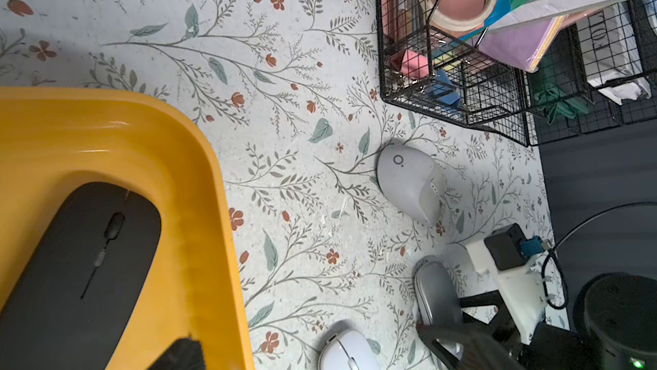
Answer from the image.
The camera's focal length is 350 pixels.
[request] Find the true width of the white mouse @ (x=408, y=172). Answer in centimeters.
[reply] About 8.2 cm.
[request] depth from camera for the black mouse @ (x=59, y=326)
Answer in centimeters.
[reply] Approximately 17.4 cm.
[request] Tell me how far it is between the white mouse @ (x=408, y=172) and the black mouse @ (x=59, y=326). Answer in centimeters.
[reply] I'd say 30.4 cm.
